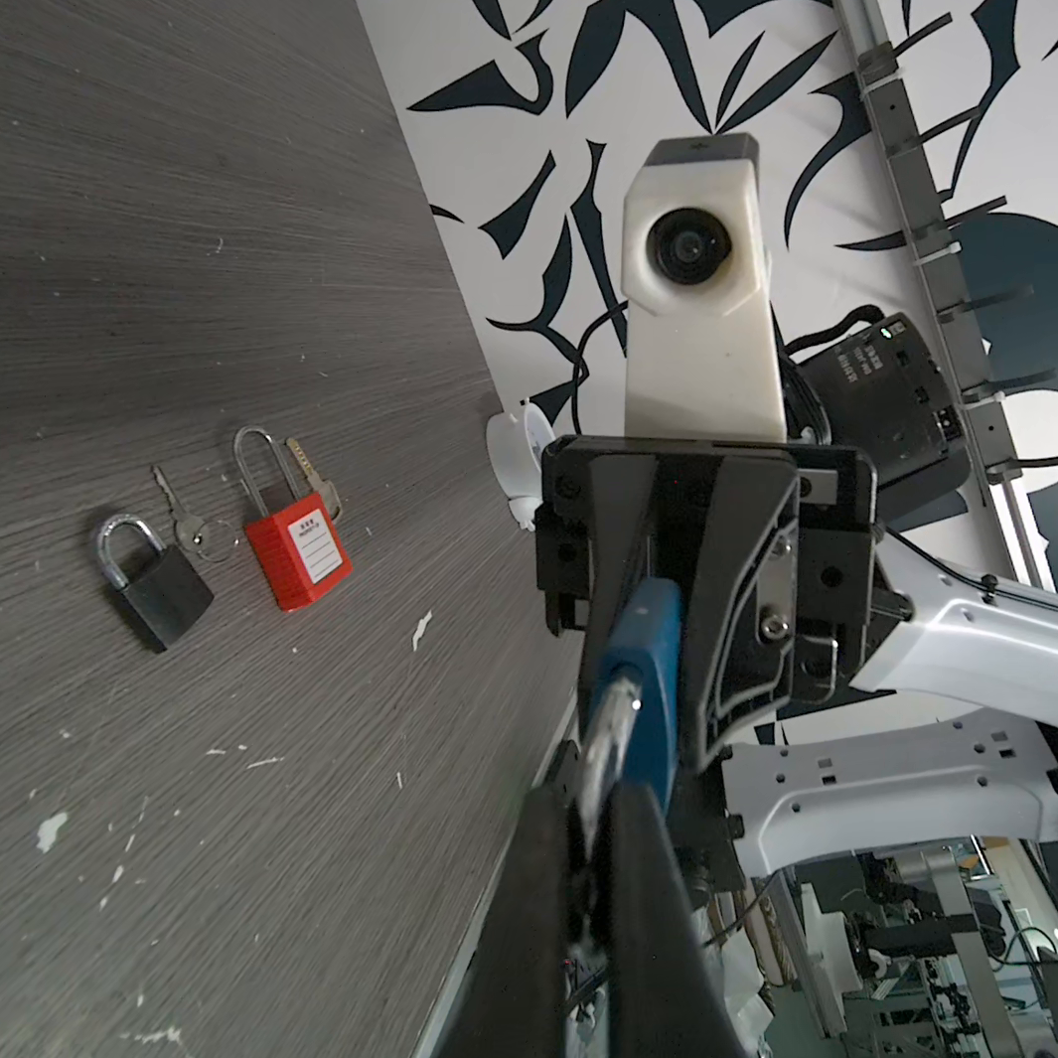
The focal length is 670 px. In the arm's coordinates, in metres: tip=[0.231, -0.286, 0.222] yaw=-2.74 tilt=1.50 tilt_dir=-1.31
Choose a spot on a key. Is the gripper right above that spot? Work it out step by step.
Key: pixel (309, 469)
Spot straight below the gripper: left of the image
Offset right in the image ≈ 0.055 m
Offset up in the image ≈ 0.261 m
Image right, in the arm's axes = (cos(yaw), sin(yaw)) = (cos(-2.74), sin(-2.74)) = (-0.920, -0.391)
Image up, in the arm's axes = (-sin(yaw), cos(yaw)) = (0.391, -0.920)
Move = offset right × image right + offset up × image up = 0.055 × (-0.920, -0.391) + 0.261 × (0.391, -0.920) = (0.051, -0.262) m
Goal = tip + move = (0.231, -0.286) + (0.051, -0.262) = (0.282, -0.548) m
Length of the move = √(0.051² + (-0.262)²) = 0.267 m
Lined up (within 0.02 m)? 0.267 ≥ 0.02, so no
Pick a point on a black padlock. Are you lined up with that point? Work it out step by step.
Black padlock: pixel (163, 593)
Spot straight below the gripper: left of the image
Offset right in the image ≈ 0.020 m
Offset up in the image ≈ 0.139 m
Image right, in the arm's axes = (cos(yaw), sin(yaw)) = (cos(-2.74), sin(-2.74)) = (-0.920, -0.391)
Image up, in the arm's axes = (-sin(yaw), cos(yaw)) = (0.391, -0.920)
Move = offset right × image right + offset up × image up = 0.020 × (-0.920, -0.391) + 0.139 × (0.391, -0.920) = (0.036, -0.136) m
Goal = tip + move = (0.231, -0.286) + (0.036, -0.136) = (0.267, -0.422) m
Length of the move = √(0.036² + (-0.136)²) = 0.141 m
Lined up (within 0.02 m)? 0.141 ≥ 0.02, so no
